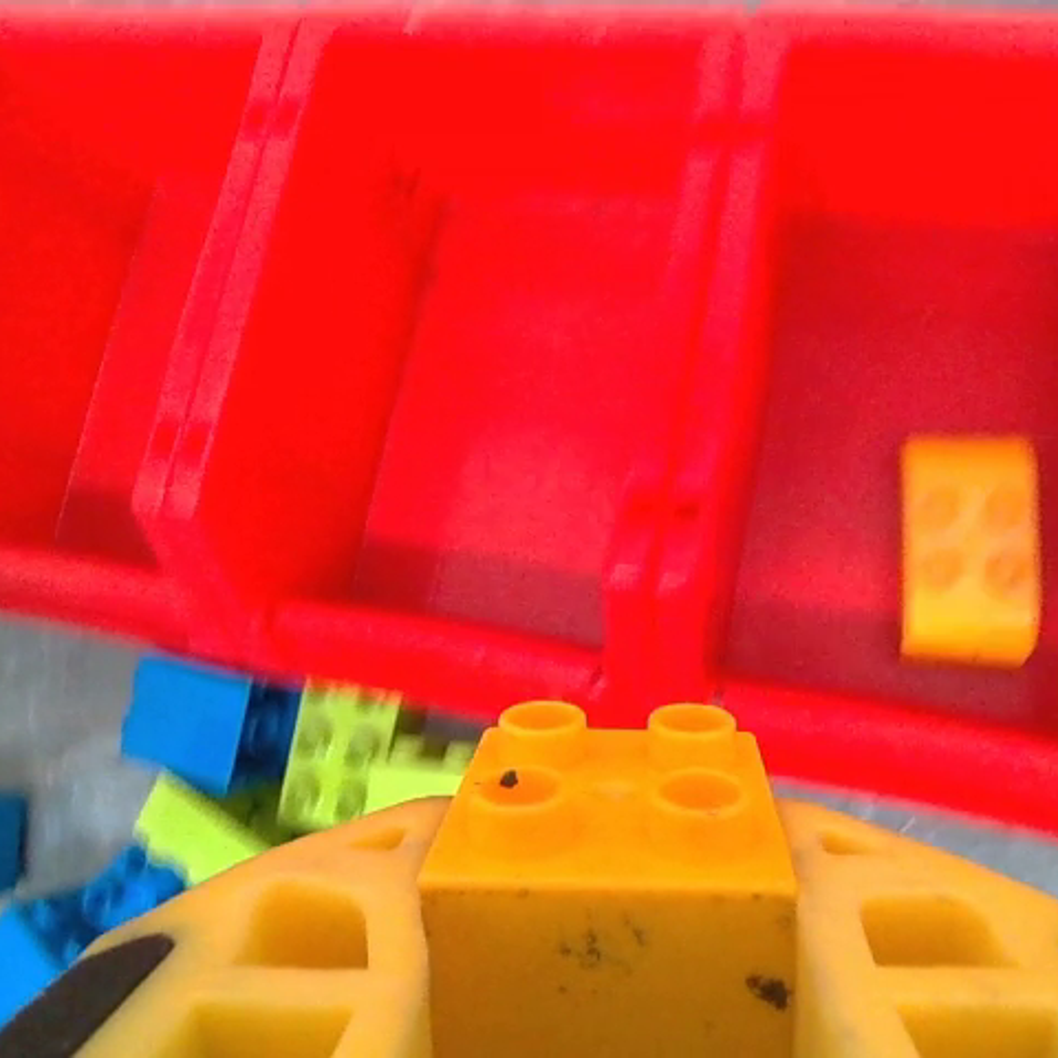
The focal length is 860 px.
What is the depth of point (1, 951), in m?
0.248
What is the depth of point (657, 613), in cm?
18.3
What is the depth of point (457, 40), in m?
0.220
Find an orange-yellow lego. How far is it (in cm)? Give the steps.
Location: (970, 486)
Endpoints: (970, 437), (970, 662)
Size in the image = 662 − 437 = 225 px
True size ≈ 6.0 cm
Depth = focal length × true size / size in the image = 860 × 6.0 / 225 = 22.9 cm
